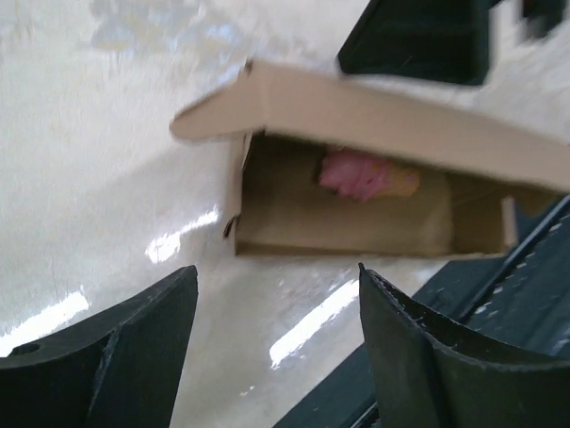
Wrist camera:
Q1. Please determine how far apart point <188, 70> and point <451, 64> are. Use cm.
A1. 17.9 centimeters.

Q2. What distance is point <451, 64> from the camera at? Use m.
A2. 0.160 meters.

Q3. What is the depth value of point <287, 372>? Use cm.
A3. 22.5 centimeters.

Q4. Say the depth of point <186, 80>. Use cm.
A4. 25.9 centimeters.

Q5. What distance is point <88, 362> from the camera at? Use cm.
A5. 7.1 centimeters.

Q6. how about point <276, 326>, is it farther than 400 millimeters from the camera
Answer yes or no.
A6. No.

